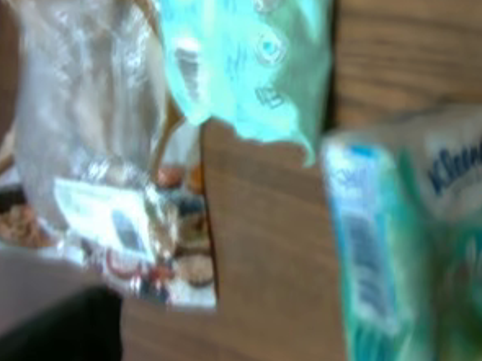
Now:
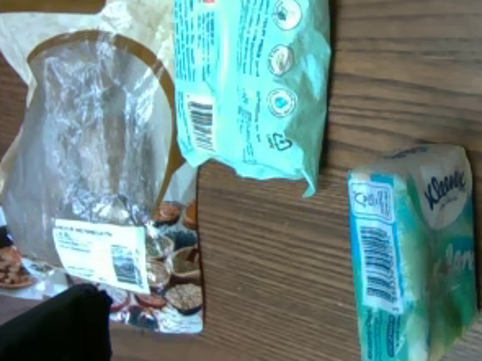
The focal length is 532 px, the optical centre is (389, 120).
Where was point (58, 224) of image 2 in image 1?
[58, 184]
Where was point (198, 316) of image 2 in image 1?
[210, 290]
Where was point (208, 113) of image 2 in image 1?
[195, 62]
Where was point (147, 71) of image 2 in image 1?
[138, 13]
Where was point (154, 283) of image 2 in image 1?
[159, 252]
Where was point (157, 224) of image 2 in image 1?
[159, 188]
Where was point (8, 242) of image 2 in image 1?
[24, 199]
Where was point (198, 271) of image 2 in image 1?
[207, 242]
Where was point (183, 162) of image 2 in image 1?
[183, 119]
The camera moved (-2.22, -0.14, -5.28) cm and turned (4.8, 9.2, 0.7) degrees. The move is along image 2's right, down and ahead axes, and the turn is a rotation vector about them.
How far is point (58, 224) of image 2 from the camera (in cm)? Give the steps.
Same point in image 1: (58, 184)
Lens distortion: small
Without the rotation = (58, 184) rotated by (-4.8, -9.2, -0.7) degrees = (-80, 246)
Shift in x = -80 - 58 = -138 px
Pixels from centre = -80 - 389 = -469 px
Depth = (focal length × move right - pixels from centre × move ahead) / shift = (532 × (-2.22) - (-469) × (-5.28)) / (-138) = (-1181.04 - 2476.32) / (-138) = -3657.36 / (-138) = 26.5 cm
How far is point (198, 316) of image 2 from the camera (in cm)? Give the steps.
Same point in image 1: (210, 290)
Lens distortion: small
Without the rotation = (210, 290) rotated by (-4.8, -9.2, -0.7) degrees = (103, 358)
Shift in x = 103 - 198 = -95 px
Pixels from centre = 103 - 389 = -286 px
Depth = (focal length × move right - pixels from centre × move ahead) / shift = (532 × (-2.22) - (-286) × (-5.28)) / (-95) = (-1181.04 - 1510.08) / (-95) = -2691.12 / (-95) = 28.3 cm
